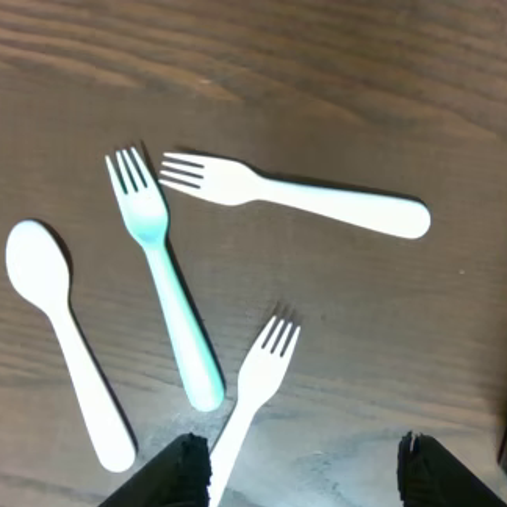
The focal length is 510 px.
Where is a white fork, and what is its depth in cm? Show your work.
Location: (213, 179)
Edge pixels: (162, 168), (429, 226)
Span in the image = sqrt((429 - 162)^2 + (226 - 168)^2) = 273 px
Physical span: about 16.3 cm
Depth = focal length * physical span / span in the image = 510 * 16.3 / 273 = 30.5 cm
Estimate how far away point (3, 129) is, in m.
0.298
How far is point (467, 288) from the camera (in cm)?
31.5
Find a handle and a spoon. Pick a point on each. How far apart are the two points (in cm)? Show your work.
Handle: pixel (193, 352), depth: about 30.4 cm
Spoon: pixel (36, 260), depth: about 30.0 cm
Difference in the image plane: about 10.7 cm
Depth difference = 30.4 - 30.0 = 0.4 cm
Straight-line distance = sqrt(difference in the image plane^2 + depth difference^2) = sqrt(10.7^2 + 0.4^2) = 10.7 cm
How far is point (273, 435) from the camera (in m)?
0.314
